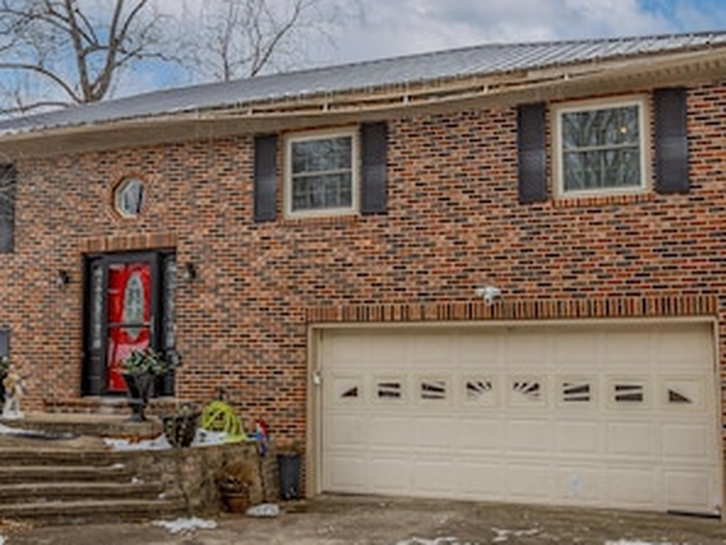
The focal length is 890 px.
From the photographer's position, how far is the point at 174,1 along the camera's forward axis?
23.8 metres

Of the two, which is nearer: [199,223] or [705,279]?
[705,279]

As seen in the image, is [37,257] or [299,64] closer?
[37,257]

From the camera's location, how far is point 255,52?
2564cm

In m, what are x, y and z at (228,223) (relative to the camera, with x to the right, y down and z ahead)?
(-1.74, -0.63, 11.40)

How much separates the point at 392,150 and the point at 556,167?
1953 mm

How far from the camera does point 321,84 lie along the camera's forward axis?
39.7 ft

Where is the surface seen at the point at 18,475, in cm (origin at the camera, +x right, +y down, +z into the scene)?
(-350, 205, 890)

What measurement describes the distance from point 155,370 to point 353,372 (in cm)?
243

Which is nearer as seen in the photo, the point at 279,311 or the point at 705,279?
the point at 705,279

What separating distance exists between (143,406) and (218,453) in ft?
4.87

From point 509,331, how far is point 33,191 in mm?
7014

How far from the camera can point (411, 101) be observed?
10.5m

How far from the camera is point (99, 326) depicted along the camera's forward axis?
12.1 meters

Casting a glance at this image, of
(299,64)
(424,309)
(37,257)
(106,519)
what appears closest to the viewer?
(106,519)

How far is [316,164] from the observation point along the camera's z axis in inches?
442

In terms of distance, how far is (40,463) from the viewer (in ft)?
30.2

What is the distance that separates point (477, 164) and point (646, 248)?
2077mm

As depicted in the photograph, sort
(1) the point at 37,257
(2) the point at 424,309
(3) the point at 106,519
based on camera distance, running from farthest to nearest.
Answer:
(1) the point at 37,257 > (2) the point at 424,309 > (3) the point at 106,519

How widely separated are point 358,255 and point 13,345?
5.25 m

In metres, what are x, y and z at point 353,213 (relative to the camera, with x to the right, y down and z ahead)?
(-0.13, -0.72, 10.90)

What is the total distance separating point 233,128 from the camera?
11413 mm

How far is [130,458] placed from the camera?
9417 mm
